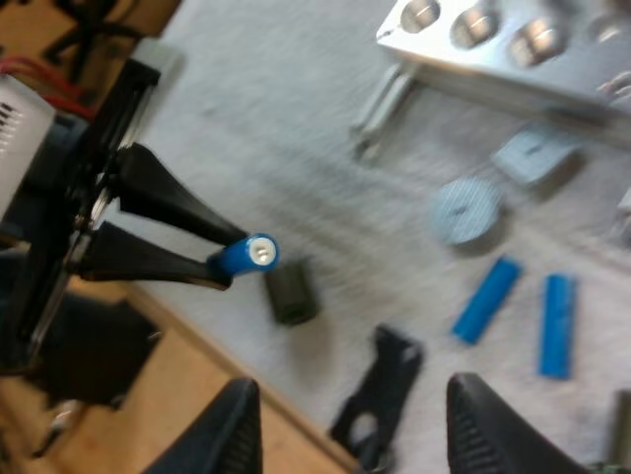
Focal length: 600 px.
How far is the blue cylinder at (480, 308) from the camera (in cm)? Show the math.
Actual span ≈ 6.3 cm
Edges: (461, 339), (514, 259)
Apparent span = √((514 − 461)² + (339 − 259)²) = 96 px
Distance = focal length × actual span ÷ apparent span = 600 × 6.3 ÷ 96 = 39.4 cm
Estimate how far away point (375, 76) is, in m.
0.543
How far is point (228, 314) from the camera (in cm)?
53.3
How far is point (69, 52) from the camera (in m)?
2.302
